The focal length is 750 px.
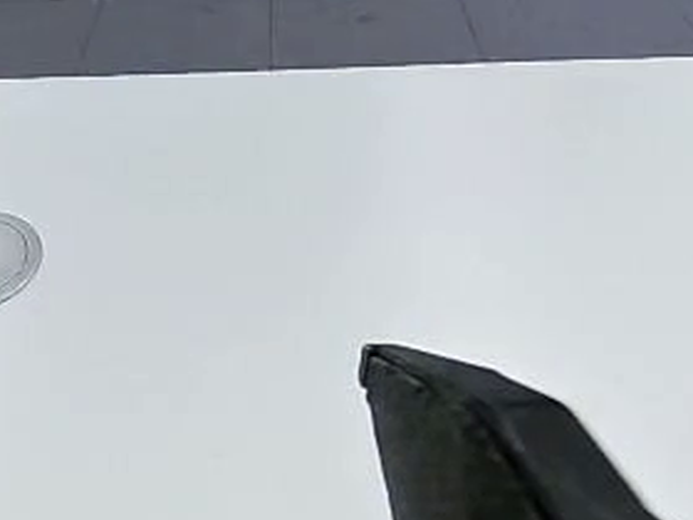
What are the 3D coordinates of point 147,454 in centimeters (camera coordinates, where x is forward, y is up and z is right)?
(20.8, -5.6, -5.6)

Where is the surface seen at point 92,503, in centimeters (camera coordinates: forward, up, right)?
(19.4, -6.7, -6.8)

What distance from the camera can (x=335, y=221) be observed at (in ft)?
0.959

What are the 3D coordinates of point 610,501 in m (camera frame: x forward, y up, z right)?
(0.066, -0.019, 0.020)

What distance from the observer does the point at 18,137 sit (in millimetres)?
319

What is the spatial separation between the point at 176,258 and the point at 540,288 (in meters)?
0.124

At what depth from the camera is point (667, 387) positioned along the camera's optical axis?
24.6 cm

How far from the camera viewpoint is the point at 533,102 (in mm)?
358

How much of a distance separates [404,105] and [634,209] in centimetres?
10.1

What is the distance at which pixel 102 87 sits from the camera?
351 millimetres

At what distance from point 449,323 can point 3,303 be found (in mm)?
151

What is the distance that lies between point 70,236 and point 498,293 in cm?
15.4

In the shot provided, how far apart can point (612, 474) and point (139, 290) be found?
21.0 centimetres

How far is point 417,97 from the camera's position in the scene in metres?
0.357

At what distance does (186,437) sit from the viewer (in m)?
0.214

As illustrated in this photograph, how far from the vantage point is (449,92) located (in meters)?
0.360

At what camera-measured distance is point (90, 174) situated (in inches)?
11.92
